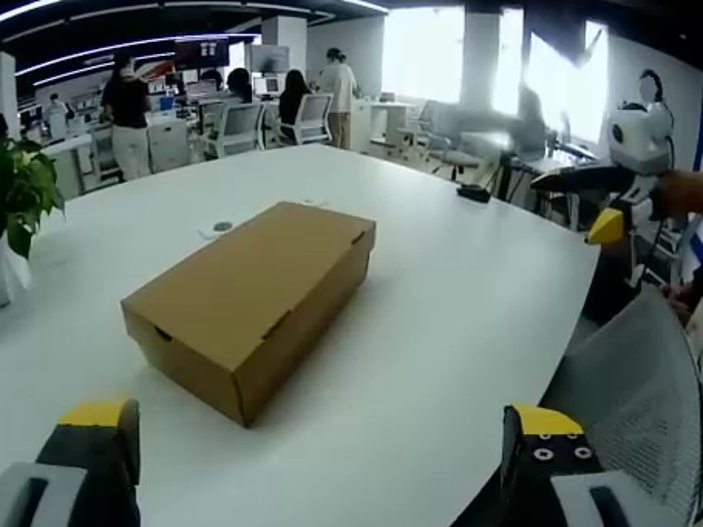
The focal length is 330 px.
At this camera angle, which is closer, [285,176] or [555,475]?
[555,475]

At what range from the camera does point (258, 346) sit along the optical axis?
0.786ft

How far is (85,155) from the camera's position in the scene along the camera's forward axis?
2.180m

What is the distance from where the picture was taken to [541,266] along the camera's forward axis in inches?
21.92

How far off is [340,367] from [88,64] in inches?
272.90

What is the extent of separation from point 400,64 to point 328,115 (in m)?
2.156

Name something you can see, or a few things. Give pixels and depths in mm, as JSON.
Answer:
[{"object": "cardboard shoe box", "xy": [251, 305], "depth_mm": 279}, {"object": "white counter", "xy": [431, 362], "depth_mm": 353}]

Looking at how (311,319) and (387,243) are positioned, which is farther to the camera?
(387,243)

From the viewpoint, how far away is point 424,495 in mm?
219

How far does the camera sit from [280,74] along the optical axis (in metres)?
3.419

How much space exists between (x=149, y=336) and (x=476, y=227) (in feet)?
2.123

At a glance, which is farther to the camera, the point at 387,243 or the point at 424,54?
the point at 424,54

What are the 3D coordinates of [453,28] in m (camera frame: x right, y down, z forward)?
(1.585, -3.406, 3.700)

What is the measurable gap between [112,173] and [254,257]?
2.902 meters

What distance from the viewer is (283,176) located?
0.900 meters

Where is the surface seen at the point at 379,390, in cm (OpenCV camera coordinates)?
(3.0, 13.0, 31.7)

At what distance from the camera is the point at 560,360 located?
13.88 inches

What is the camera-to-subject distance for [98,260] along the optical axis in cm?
47.6
